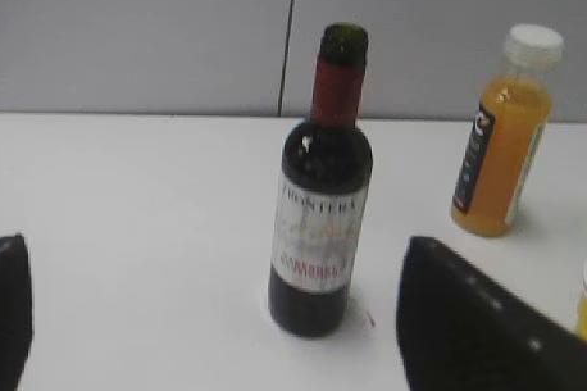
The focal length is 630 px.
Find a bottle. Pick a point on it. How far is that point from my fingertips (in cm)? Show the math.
Where the fingertips would meet: at (214, 286), depth ≈ 12.0 cm
Bottle: at (328, 154), depth ≈ 40.6 cm
Ahead = object depth - fingertip depth = 40.6 - 12.0 = 28.6 cm
Right of the fingertips ≈ 7.9 cm
Down from the fingertips ≈ -0.8 cm
Distance = √(ahead² + right² + down²) = √(28.6² + 7.9² + (-0.8)²) = 29.7 cm
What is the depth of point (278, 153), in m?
0.704
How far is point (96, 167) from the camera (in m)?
0.675
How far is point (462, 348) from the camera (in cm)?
9.3
